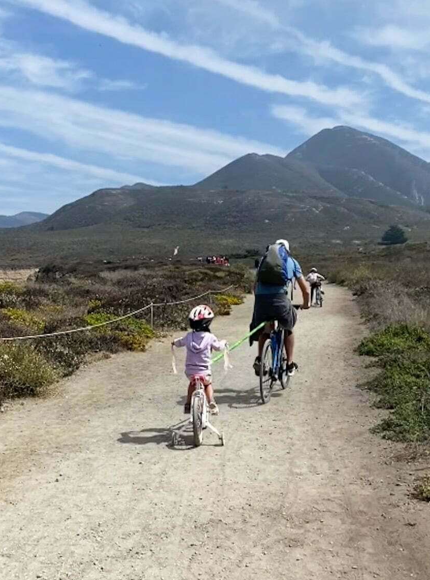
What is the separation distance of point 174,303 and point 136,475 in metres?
12.5

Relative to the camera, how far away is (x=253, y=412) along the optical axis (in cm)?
814

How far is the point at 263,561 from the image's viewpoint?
4213 mm

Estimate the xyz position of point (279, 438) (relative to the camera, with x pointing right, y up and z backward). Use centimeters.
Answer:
(75, -173, -697)

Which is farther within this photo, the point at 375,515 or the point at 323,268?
the point at 323,268

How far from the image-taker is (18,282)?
32450 mm

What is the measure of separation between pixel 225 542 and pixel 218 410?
12.4 ft

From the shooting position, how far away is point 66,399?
9.18 metres

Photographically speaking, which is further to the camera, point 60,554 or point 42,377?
point 42,377

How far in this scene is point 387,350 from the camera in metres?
11.8

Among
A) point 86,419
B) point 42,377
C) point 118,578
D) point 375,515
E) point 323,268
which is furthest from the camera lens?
point 323,268

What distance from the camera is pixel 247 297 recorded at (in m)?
29.1

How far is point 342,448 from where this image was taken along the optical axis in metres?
6.70

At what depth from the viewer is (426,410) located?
7.44 meters

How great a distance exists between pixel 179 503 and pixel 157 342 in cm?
969

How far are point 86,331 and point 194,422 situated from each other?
24.0 feet

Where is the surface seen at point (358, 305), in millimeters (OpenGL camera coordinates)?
(5347, -576, -22154)

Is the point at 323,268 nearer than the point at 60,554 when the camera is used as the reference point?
No

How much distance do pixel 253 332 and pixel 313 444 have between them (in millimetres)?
1977

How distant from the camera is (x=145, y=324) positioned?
1576 cm

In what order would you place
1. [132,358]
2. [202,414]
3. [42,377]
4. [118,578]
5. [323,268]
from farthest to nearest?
1. [323,268]
2. [132,358]
3. [42,377]
4. [202,414]
5. [118,578]

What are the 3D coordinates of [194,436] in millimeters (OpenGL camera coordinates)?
(-226, -1634, -6702)

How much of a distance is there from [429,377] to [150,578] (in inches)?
243
